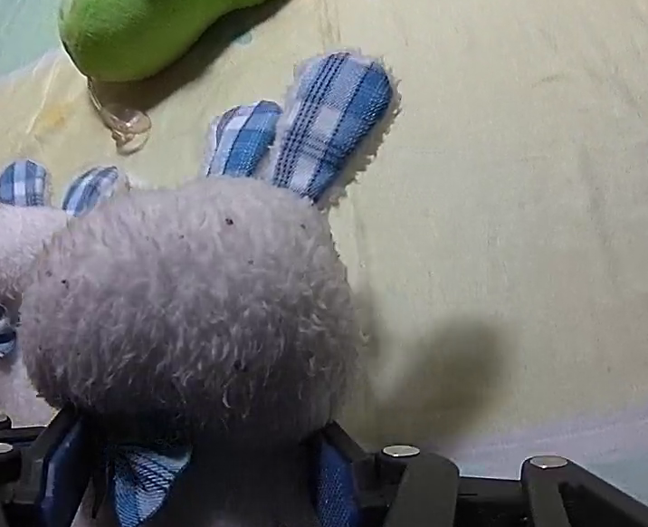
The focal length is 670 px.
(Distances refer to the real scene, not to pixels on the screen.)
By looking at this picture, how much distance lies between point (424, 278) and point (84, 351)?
0.501 ft

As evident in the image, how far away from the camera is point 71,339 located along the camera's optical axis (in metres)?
0.107

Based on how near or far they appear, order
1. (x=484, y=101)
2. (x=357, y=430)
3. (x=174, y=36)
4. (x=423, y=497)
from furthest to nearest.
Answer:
(x=174, y=36)
(x=484, y=101)
(x=357, y=430)
(x=423, y=497)

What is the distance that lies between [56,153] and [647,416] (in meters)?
0.333

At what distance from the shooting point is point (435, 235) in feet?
0.807

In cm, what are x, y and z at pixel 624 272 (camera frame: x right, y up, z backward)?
(10.1, -0.3, -21.0)

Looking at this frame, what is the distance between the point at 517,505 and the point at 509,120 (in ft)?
0.650

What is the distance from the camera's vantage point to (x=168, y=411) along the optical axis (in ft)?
0.351

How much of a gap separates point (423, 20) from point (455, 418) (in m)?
0.191

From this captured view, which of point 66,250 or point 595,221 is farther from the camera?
point 595,221

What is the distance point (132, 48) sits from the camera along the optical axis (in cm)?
33.1

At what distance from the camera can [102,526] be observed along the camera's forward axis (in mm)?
119

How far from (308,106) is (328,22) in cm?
20.9

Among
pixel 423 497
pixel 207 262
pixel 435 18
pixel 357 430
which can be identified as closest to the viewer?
pixel 423 497

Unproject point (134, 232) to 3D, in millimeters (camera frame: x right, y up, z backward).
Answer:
(-31, 5, -108)

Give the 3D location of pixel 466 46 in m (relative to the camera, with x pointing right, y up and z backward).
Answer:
(0.066, 0.095, -0.288)

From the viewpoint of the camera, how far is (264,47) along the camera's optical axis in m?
0.342

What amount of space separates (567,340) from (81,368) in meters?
0.156

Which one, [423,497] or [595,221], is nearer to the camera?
[423,497]

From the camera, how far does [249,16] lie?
0.362 meters

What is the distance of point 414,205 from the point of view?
256mm

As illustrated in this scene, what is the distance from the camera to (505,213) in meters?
0.239

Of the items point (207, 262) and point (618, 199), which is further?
point (618, 199)
